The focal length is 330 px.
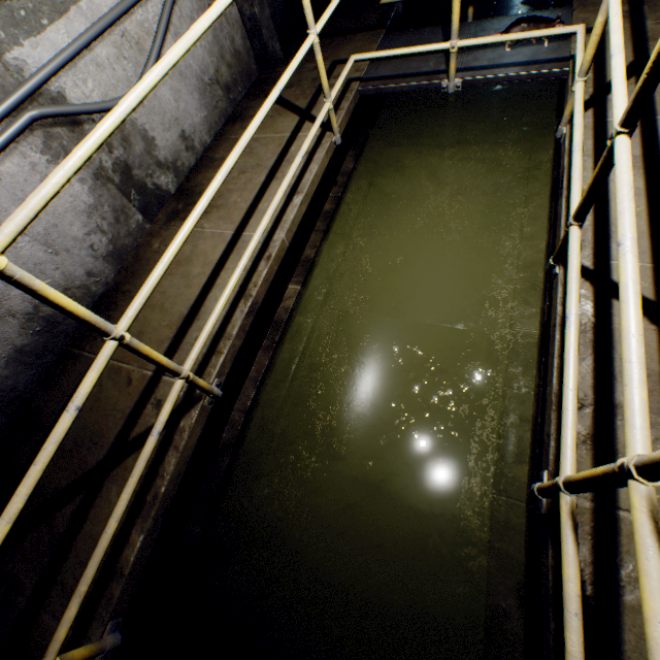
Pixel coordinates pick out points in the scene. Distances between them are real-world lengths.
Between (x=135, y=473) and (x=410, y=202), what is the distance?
354cm

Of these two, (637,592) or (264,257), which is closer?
(637,592)

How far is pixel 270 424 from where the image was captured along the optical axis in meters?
2.73

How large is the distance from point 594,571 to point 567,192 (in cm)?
202

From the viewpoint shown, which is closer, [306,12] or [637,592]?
[637,592]

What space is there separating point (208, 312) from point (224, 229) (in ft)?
2.68

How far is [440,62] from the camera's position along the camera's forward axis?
10.4ft

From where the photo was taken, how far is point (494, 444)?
238cm

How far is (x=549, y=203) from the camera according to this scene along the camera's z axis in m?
3.04

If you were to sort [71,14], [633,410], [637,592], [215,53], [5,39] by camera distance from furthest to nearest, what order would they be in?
[215,53] > [71,14] > [5,39] > [637,592] > [633,410]

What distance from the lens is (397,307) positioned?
3.12m

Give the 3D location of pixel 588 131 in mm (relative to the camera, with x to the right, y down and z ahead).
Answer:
(1780, -1368, 2273)

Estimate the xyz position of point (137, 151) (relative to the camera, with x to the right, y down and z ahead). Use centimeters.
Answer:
(-162, -150, 277)

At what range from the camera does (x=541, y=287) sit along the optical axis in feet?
8.86

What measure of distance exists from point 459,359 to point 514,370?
41cm

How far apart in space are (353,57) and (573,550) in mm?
3820

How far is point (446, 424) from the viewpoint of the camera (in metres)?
2.52

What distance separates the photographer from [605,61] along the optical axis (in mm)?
2576

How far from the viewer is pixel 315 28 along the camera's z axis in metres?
2.35

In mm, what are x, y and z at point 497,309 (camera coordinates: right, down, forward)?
(1455, -175, 2865)

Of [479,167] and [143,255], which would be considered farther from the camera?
[479,167]

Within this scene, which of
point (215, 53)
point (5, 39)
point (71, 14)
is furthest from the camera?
point (215, 53)

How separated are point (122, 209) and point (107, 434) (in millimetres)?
1824
